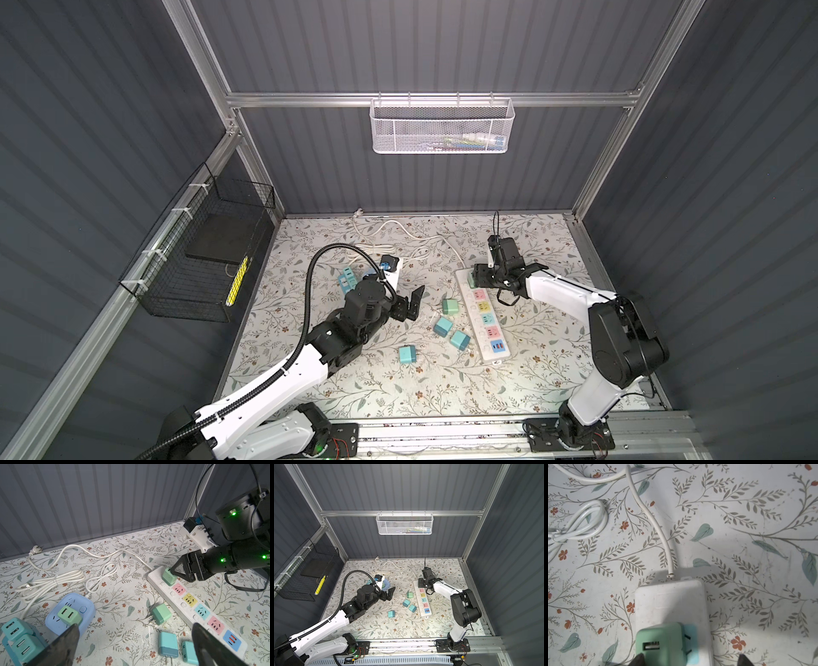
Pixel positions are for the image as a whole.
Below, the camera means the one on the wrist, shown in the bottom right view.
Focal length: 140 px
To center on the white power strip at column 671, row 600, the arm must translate left.
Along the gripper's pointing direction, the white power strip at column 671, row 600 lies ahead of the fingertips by six centimetres.
